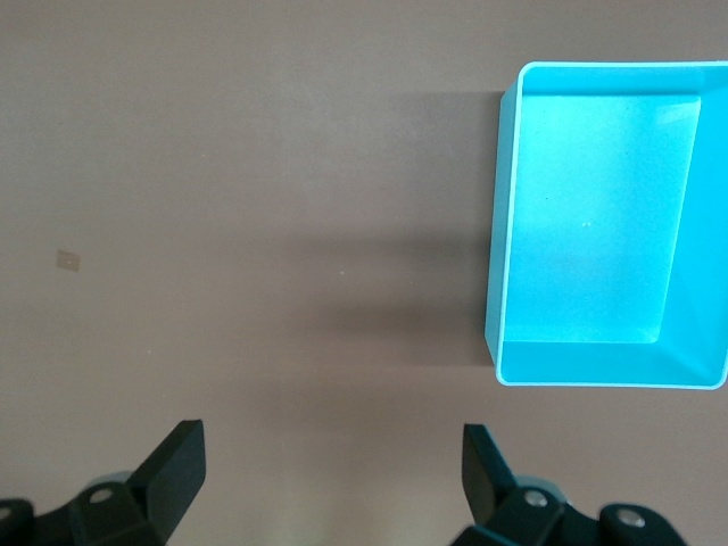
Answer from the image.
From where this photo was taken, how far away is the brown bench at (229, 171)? Roughly 52.7cm from the viewpoint.
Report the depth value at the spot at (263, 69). Somewhere near 49.9cm.
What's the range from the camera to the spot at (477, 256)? That's 54.1cm.
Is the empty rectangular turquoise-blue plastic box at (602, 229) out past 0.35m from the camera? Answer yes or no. Yes.
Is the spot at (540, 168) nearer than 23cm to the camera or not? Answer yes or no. No.
